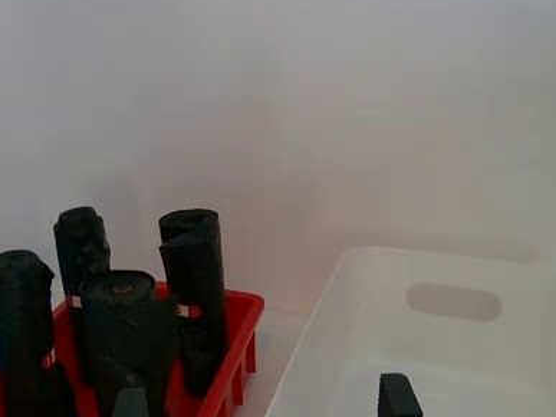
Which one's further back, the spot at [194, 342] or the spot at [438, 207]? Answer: Of the spot at [194, 342] and the spot at [438, 207], the more distant from the viewpoint is the spot at [438, 207].
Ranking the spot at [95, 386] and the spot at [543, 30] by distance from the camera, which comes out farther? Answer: As for the spot at [95, 386] and the spot at [543, 30], the farther away is the spot at [543, 30].
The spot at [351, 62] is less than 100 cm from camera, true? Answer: Yes
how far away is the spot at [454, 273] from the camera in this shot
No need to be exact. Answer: The spot at [454, 273] appears at a camera distance of 50 cm.
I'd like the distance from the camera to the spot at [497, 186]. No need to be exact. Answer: From the lens, the spot at [497, 186] is about 52 cm away.
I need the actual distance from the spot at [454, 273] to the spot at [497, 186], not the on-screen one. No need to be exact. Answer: distance from the spot at [454, 273] to the spot at [497, 186] is roughly 9 cm
